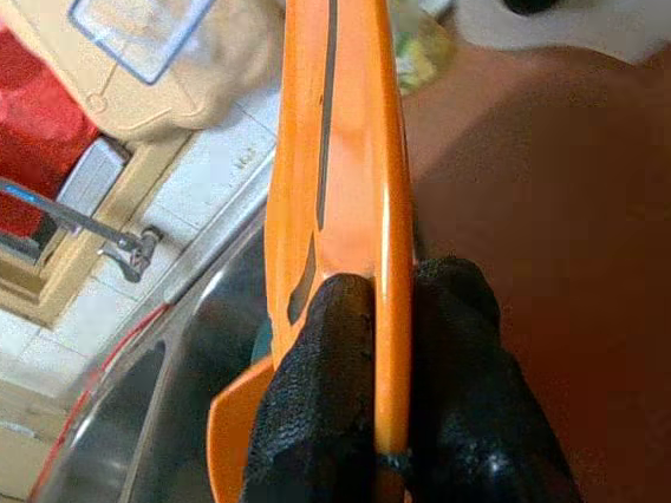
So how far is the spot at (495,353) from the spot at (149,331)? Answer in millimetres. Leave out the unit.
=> 744
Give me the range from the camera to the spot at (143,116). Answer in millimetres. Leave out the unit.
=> 558
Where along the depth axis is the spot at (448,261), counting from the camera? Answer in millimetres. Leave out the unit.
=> 95
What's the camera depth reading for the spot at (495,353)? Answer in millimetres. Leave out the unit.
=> 65
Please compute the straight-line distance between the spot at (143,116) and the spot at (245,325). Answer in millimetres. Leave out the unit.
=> 282
